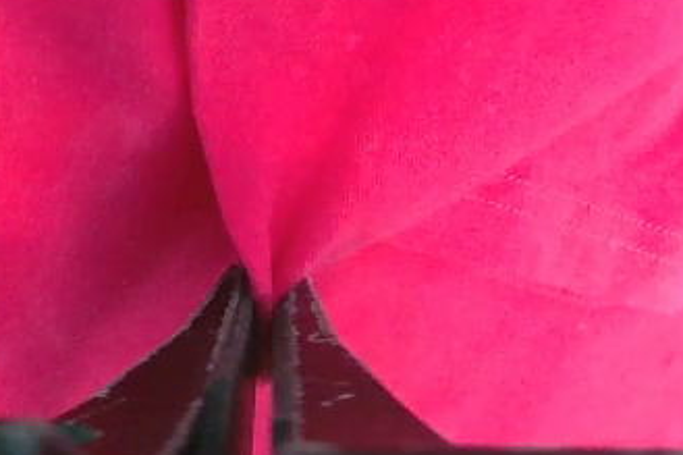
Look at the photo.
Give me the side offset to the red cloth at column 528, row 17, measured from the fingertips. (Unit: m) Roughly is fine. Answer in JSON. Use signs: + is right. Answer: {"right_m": 0.05}
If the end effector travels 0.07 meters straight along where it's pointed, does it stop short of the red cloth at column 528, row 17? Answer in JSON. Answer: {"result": false}
